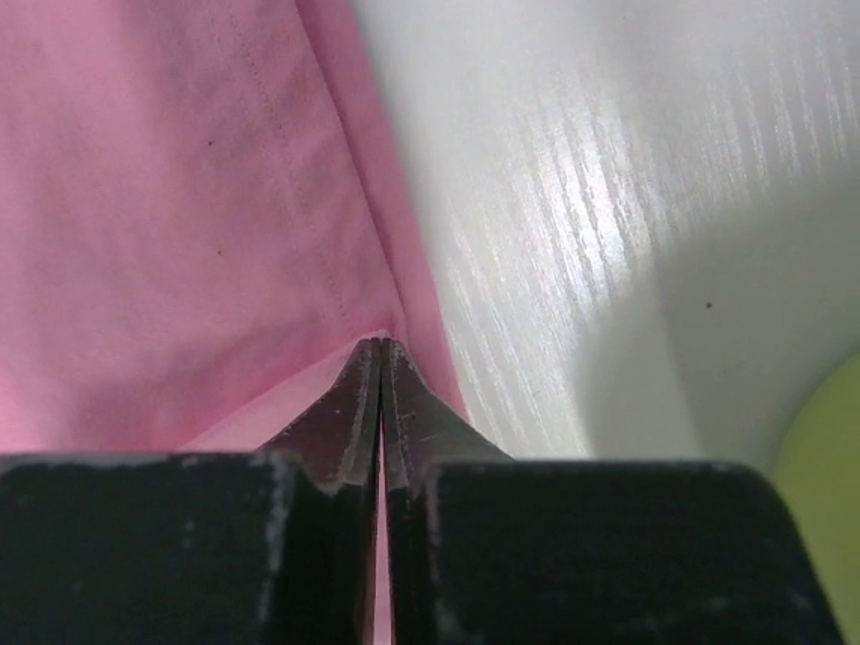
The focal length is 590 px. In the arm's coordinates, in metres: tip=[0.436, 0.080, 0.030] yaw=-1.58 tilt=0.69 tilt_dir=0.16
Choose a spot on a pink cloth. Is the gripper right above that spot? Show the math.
Pink cloth: at (157, 223)
Spot straight below the gripper: (387, 340)
Offset right in the image: about -0.062 m
Offset up in the image: about 0.032 m
Image right, in the arm's axes = (cos(yaw), sin(yaw)) = (cos(-1.58), sin(-1.58)) = (-0.009, -1.000)
Image up, in the arm's axes = (-sin(yaw), cos(yaw)) = (1.000, -0.009)
Move = offset right * image right + offset up * image up = -0.062 * (-0.009, -1.000) + 0.032 * (1.000, -0.009) = (0.033, 0.062) m
New position = tip + move = (0.436, 0.080) + (0.033, 0.062) = (0.469, 0.142) m
Length of the move = sqrt(0.033^2 + 0.062^2) = 0.070 m
Lined up (within 0.02 m)? 0.070 >= 0.02, so no
